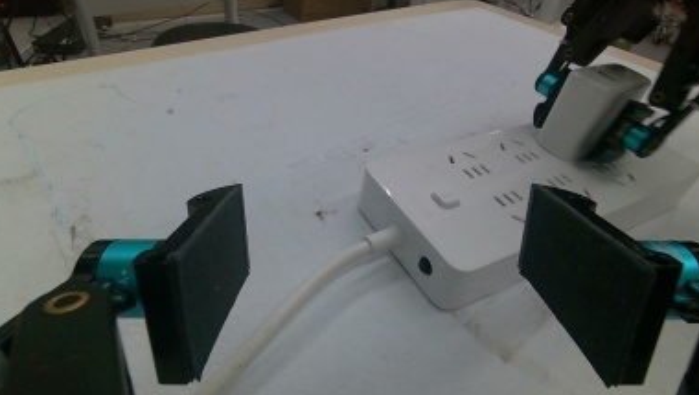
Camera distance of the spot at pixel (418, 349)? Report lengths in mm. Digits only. 171
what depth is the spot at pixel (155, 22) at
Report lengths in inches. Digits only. 88.2
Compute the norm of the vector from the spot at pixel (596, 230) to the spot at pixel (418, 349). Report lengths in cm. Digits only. 11.1
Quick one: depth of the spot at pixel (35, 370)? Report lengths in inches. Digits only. 1.9
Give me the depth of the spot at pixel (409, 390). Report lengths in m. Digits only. 0.157
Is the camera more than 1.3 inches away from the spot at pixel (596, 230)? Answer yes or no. yes
